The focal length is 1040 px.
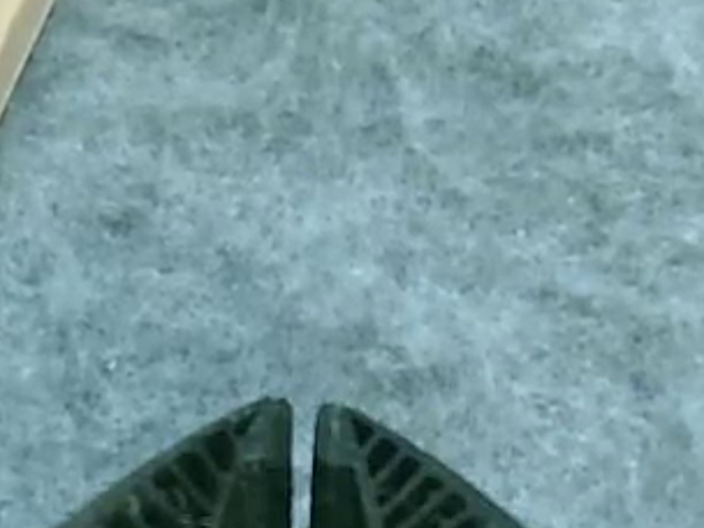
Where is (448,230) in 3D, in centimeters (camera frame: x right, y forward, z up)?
(1.4, 15.2, 0.5)

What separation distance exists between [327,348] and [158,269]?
0.027 m

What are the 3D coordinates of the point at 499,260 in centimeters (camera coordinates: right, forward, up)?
(2.1, 15.0, 0.1)

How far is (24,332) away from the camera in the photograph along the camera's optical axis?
0.487 feet

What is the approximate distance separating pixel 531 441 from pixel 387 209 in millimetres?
39

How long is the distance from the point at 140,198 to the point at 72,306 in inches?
0.72

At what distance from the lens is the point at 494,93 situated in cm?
15.6

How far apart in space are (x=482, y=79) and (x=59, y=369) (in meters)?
0.075

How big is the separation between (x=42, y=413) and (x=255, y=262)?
0.036 m

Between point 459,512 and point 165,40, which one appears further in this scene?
point 165,40

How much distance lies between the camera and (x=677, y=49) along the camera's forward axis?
0.156 meters

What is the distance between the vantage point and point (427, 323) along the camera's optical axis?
0.488ft

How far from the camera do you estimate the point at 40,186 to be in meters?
0.154

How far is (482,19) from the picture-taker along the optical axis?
15.8 centimetres

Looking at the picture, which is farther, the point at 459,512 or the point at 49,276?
the point at 49,276

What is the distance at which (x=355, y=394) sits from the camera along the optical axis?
0.146 m

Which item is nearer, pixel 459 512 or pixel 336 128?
pixel 459 512

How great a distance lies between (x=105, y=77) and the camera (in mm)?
158

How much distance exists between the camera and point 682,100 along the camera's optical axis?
0.154 meters

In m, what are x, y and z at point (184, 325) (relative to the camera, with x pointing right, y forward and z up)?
(-0.024, 0.149, -0.009)

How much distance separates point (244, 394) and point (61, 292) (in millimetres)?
30
